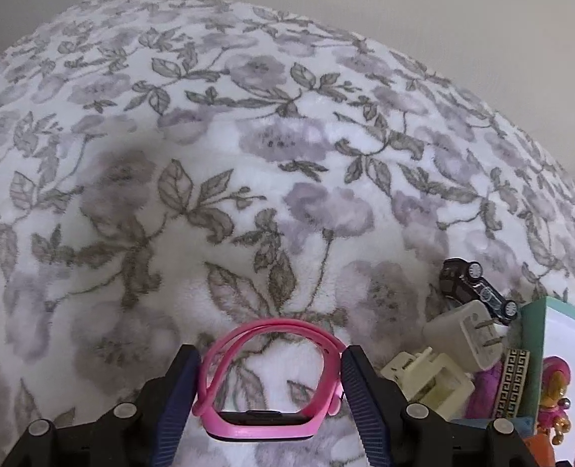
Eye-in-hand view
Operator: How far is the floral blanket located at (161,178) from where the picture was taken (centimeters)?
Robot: About 21 cm from the camera.
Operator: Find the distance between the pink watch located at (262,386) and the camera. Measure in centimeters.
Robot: 16 cm from the camera.
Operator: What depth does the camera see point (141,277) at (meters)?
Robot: 0.18 m.
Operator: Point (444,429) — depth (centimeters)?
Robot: I'd estimate 6 cm.
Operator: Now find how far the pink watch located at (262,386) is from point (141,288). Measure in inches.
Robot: 4 in
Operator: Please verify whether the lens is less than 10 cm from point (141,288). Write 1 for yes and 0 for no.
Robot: 0
